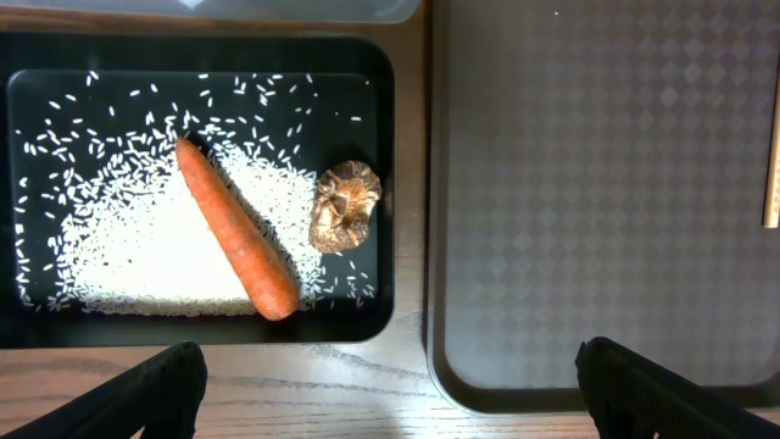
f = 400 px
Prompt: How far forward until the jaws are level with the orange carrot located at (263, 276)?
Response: 14.1 cm.

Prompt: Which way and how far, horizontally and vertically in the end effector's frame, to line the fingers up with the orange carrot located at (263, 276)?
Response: Left by 8.2 cm; down by 7.2 cm.

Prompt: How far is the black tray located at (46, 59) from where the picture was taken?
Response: 25.5 cm.

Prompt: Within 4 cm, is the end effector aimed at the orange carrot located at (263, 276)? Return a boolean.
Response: False

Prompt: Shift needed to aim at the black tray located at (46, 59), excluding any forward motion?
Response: Left by 22.5 cm; up by 5.4 cm.

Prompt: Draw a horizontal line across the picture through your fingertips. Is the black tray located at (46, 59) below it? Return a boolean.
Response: False.

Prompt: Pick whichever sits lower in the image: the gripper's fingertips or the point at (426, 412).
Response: The point at (426, 412).

